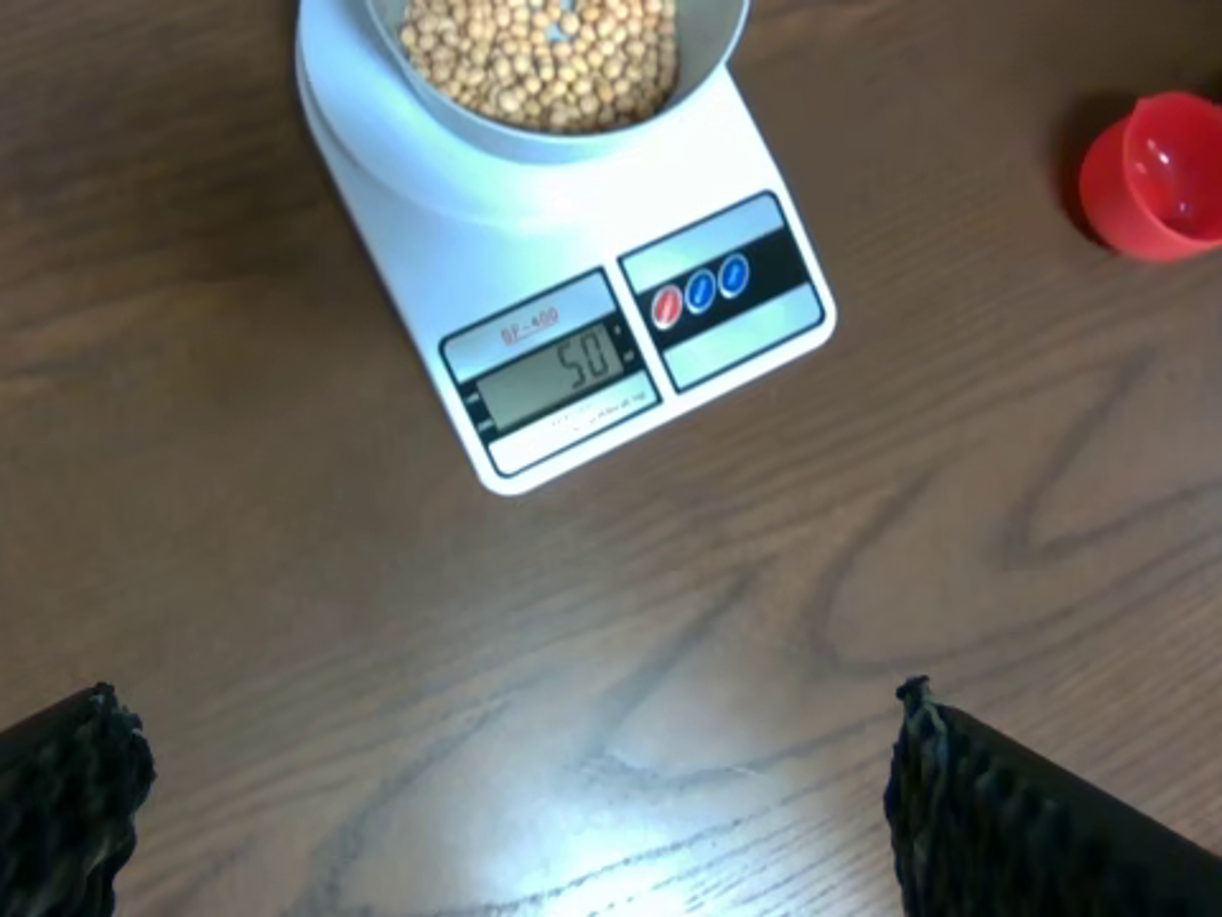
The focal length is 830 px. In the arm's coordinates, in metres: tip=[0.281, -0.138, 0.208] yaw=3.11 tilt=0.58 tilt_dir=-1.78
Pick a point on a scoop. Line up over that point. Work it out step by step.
Scoop: at (1167, 174)
Going straight down, the gripper lands at: (457, 611)
Offset right in the image ≈ 0.289 m
Offset up in the image ≈ 0.180 m
Image right, in the arm's axes = (cos(yaw), sin(yaw)) = (cos(3.11), sin(3.11)) = (-1.000, 0.032)
Image up, in the arm's axes = (-sin(yaw), cos(yaw)) = (-0.032, -1.000)
Move = offset right × image right + offset up × image up = 0.289 × (-1.000, 0.032) + 0.180 × (-0.032, -1.000) = (-0.295, -0.171) m
New position = tip + move = (0.281, -0.138) + (-0.295, -0.171) = (-0.014, -0.309) m
Length of the move = √((-0.295)² + (-0.171)²) = 0.341 m
Lined up to begin with (within 0.02 m)? 0.341 ≥ 0.02, so no
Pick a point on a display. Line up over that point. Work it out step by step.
Display: at (574, 365)
Going straight down, the gripper lands at: (457, 611)
Offset right in the image ≈ 0.039 m
Offset up in the image ≈ 0.090 m
Image right, in the arm's axes = (cos(yaw), sin(yaw)) = (cos(3.11), sin(3.11)) = (-1.000, 0.032)
Image up, in the arm's axes = (-sin(yaw), cos(yaw)) = (-0.032, -1.000)
Move = offset right × image right + offset up × image up = 0.039 × (-1.000, 0.032) + 0.090 × (-0.032, -1.000) = (-0.042, -0.089) m
New position = tip + move = (0.281, -0.138) + (-0.042, -0.089) = (0.239, -0.227) m
Length of the move = √((-0.042)² + (-0.089)²) = 0.098 m
Lined up to begin with (within 0.02 m)? 0.098 ≥ 0.02, so no
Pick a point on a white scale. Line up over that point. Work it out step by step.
White scale: at (607, 281)
Going straight down, the gripper lands at: (457, 611)
Offset right in the image ≈ 0.051 m
Offset up in the image ≈ 0.121 m
Image right, in the arm's axes = (cos(yaw), sin(yaw)) = (cos(3.11), sin(3.11)) = (-1.000, 0.032)
Image up, in the arm's axes = (-sin(yaw), cos(yaw)) = (-0.032, -1.000)
Move = offset right × image right + offset up × image up = 0.051 × (-1.000, 0.032) + 0.121 × (-0.032, -1.000) = (-0.055, -0.119) m
New position = tip + move = (0.281, -0.138) + (-0.055, -0.119) = (0.226, -0.257) m
Length of the move = √((-0.055)² + (-0.119)²) = 0.131 m
Lined up to begin with (within 0.02 m)? 0.131 ≥ 0.02, so no
